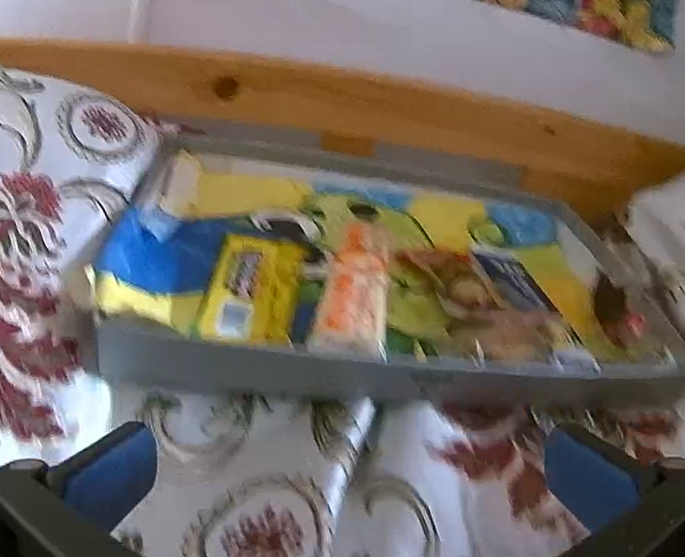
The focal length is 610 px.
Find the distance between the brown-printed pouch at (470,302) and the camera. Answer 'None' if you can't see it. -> It's roughly 36.5 centimetres from the lens.
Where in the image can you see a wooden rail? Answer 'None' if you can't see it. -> (347,97)
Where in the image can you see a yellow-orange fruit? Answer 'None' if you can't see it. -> None
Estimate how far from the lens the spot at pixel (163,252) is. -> The spot at pixel (163,252) sits about 37.6 centimetres away.
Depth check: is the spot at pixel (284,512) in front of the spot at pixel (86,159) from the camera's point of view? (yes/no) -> Yes
